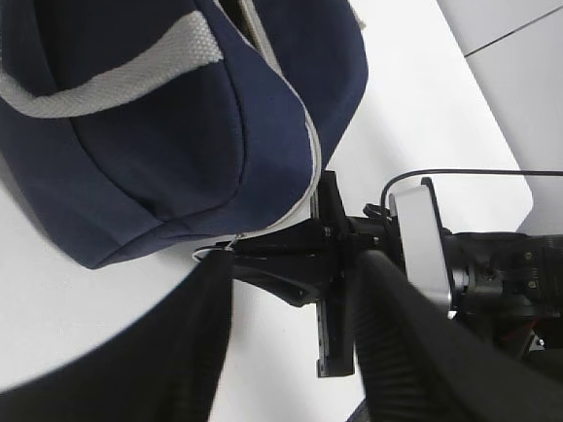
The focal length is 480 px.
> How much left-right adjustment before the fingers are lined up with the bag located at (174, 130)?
left: 5.2 centimeters
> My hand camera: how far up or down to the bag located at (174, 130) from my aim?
up: 1.6 centimeters
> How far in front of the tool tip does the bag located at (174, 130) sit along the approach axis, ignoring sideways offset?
approximately 9.5 centimeters
